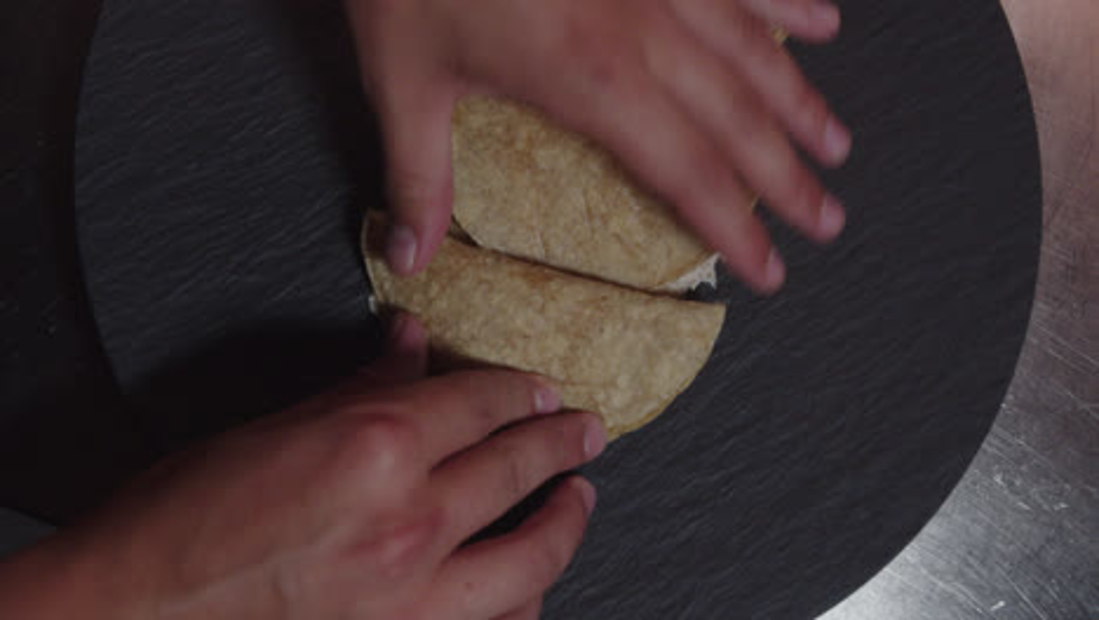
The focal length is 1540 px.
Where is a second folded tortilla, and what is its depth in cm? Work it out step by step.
Position in the image: (557, 327)
Edges: (369, 271), (698, 369)
Size in pixels = sqrt((698 - 369)^2 + (369 - 271)^2) = 343 px
Real size ≈ 13.5 cm
Distance from the camera = focal length * real size / size in pixels = 1540 * 13.5 / 343 = 60.6 cm
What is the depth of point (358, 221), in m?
0.638
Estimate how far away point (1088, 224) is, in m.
0.715
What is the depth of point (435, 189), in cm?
55.0
